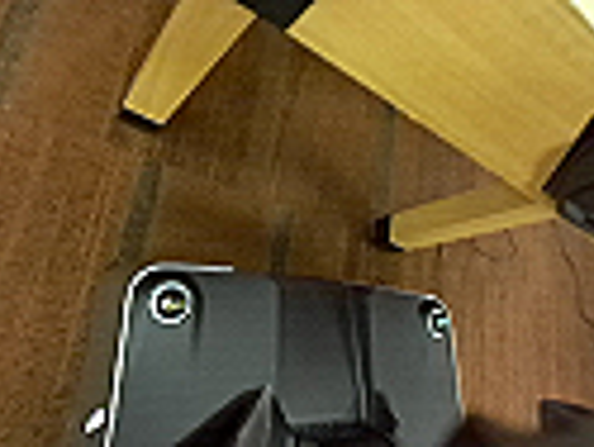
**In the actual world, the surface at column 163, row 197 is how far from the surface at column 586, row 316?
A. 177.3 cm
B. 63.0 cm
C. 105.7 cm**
A. 177.3 cm

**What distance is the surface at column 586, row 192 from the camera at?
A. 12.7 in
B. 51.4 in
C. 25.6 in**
A. 12.7 in

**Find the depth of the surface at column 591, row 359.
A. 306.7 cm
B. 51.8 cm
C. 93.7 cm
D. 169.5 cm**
D. 169.5 cm

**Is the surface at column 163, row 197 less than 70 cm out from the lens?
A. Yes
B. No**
B. No

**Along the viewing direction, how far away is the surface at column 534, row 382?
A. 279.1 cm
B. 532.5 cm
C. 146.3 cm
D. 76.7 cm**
C. 146.3 cm

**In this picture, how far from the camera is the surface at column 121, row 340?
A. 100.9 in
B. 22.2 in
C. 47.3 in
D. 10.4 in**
B. 22.2 in

